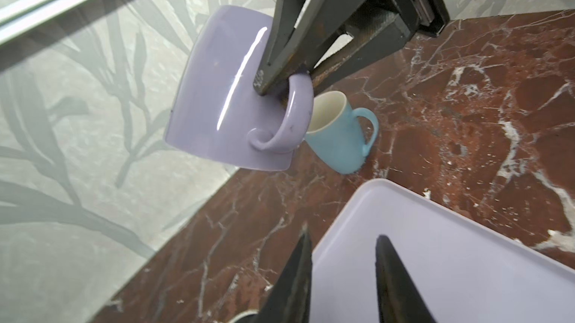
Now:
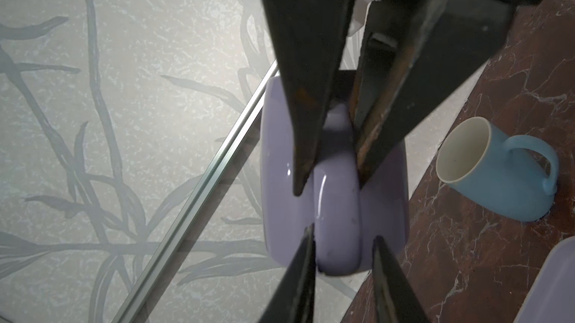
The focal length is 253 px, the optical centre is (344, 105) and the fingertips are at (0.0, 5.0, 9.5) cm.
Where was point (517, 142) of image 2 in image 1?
[360, 112]
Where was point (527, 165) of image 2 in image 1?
[358, 132]
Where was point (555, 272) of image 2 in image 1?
[358, 199]
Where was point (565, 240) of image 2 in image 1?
[368, 181]
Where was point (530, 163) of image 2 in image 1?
[360, 132]
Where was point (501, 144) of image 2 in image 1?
[350, 111]
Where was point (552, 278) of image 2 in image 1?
[354, 205]
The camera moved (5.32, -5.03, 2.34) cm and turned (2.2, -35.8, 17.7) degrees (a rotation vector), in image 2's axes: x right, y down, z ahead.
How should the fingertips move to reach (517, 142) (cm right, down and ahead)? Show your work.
In image 1: (360, 112)
Lens distortion: small
Corrected for the turn = (360, 112) rotated by (-2.2, 35.8, -17.7) degrees = (553, 89)
Disparity in y = 89 - 142 = -53 px
Pixels from centre = 89 - 105 = -16 px
Depth = (focal length * move down - pixels from centre * move ahead) / disparity = (253 * (-5.03) - (-16) * 2.34) / (-53) = (-1272.59 - (-37.44)) / (-53) = -1235.15 / (-53) = 23.3 cm
Right of the camera ~ 16.0 cm
Down from the camera ~ 3.2 cm
From the fingertips = (right, down, depth) - fingertips = (16.0, 3.2, 23.3) - (0.0, 5.0, 9.5) = (16.0, -1.8, 13.8) cm
If I closed now, would that point be between the fingertips? no
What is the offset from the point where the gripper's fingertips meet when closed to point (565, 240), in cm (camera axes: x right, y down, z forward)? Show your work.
In image 1: (368, 181)
Lens distortion: small
Corrected for the turn = (368, 181) rotated by (-2.2, 35.8, -17.7) degrees = (603, 176)
Disparity in y = 176 - 240 = -64 px
Pixels from centre = 176 - 105 = 71 px
Depth = (focal length * move down - pixels from centre * move ahead) / disparity = (253 * (-5.03) - 71 * 2.34) / (-64) = (-1272.59 - 166.14) / (-64) = -1438.73 / (-64) = 22.5 cm
Right of the camera ~ 19.8 cm
Down from the camera ~ 11.3 cm
From the fingertips = (right, down, depth) - fingertips = (19.8, 11.3, 22.5) - (0.0, 5.0, 9.5) = (19.8, 6.3, 13.0) cm
If I closed now, would that point be between the fingertips? no
